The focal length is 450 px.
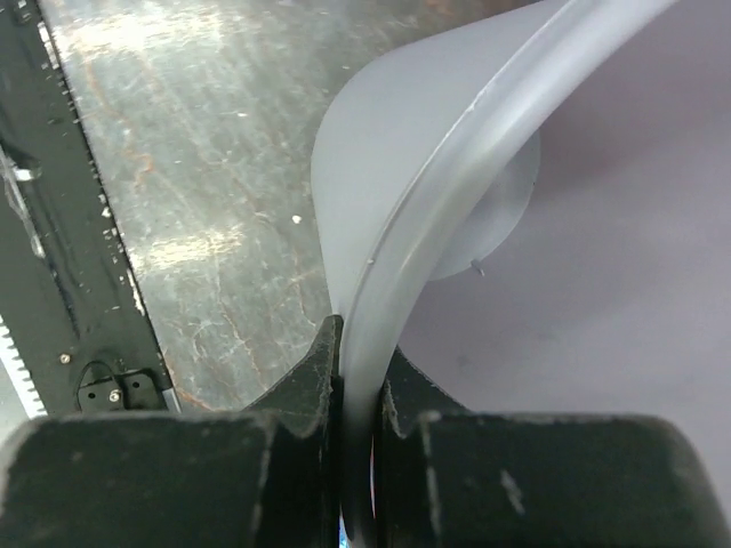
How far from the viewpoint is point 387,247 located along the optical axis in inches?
3.46

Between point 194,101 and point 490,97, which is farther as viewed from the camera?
point 194,101

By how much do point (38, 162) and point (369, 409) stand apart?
15.73 inches

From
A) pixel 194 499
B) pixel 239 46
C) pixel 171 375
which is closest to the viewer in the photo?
pixel 194 499

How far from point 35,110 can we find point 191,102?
0.117m

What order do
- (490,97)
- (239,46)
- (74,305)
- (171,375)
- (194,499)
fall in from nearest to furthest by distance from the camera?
(194,499), (490,97), (239,46), (74,305), (171,375)

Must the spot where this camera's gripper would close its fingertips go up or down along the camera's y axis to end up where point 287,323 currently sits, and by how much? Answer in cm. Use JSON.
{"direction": "down", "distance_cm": 2.9}

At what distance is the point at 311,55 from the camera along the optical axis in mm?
371

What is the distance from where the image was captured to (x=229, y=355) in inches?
16.99

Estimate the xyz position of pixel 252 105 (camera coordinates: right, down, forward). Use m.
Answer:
(-0.093, -0.143, 0.374)

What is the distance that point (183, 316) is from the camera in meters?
0.413

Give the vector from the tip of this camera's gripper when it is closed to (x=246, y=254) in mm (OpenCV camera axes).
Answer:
(-105, -37, 258)

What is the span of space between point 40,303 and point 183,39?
25.5cm

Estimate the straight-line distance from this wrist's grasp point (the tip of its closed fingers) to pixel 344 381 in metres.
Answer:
0.054

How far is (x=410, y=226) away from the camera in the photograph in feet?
0.279

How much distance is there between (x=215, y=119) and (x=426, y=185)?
33.9 cm

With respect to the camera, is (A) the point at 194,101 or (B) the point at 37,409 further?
(B) the point at 37,409

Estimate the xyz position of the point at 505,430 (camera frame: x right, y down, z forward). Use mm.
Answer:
(10, 11, 33)

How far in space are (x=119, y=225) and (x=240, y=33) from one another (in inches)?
7.45

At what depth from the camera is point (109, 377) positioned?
41.1 cm

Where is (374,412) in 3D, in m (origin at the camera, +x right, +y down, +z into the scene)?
(0.002, 0.023, 0.076)

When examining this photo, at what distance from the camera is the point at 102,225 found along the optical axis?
0.378m

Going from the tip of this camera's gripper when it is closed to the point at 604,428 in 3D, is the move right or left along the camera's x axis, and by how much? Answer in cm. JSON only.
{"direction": "right", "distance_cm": 2.0}

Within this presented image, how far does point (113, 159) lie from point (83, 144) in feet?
0.078

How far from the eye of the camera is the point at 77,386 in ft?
1.329

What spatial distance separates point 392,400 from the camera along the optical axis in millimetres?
82
